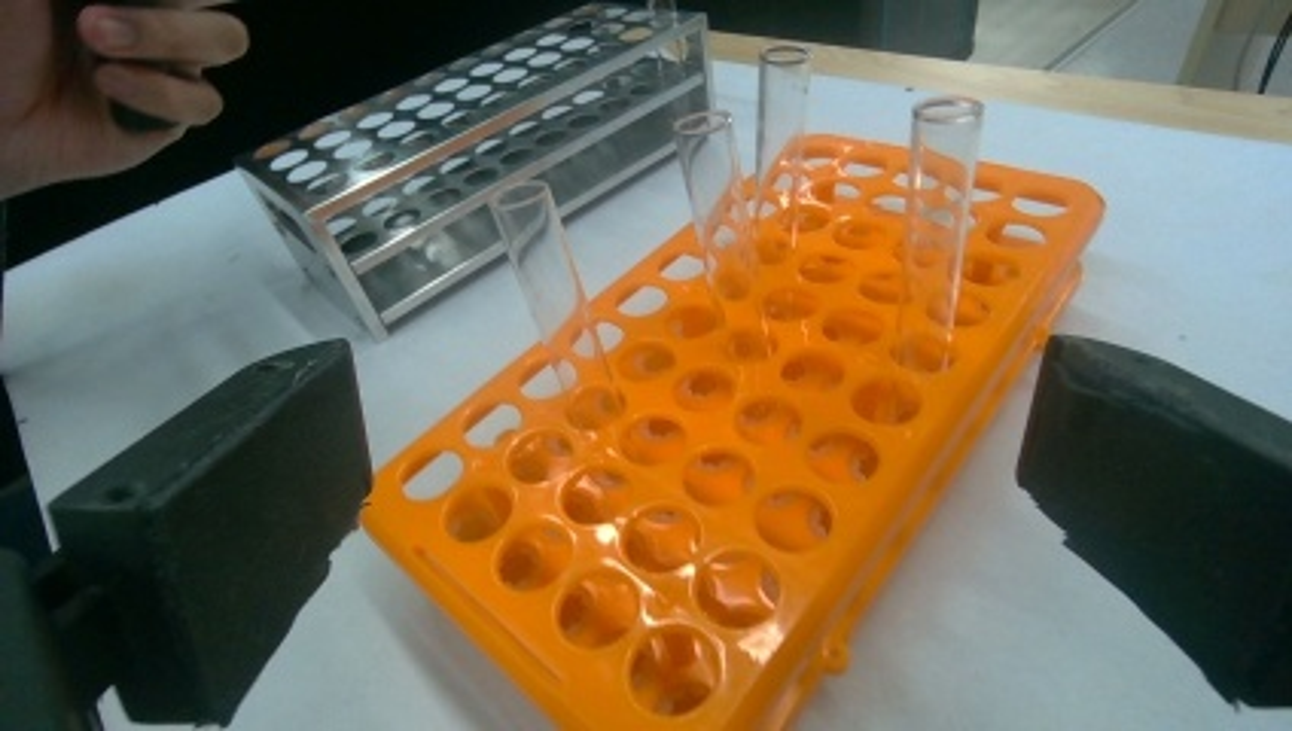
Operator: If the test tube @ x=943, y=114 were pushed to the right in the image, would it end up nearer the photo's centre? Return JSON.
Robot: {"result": "no"}
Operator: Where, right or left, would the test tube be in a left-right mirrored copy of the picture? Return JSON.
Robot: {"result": "left"}
